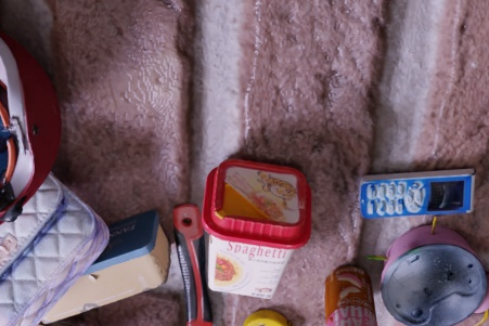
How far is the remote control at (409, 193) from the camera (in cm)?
109.3
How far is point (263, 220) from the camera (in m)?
1.035
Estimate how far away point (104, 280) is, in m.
1.110
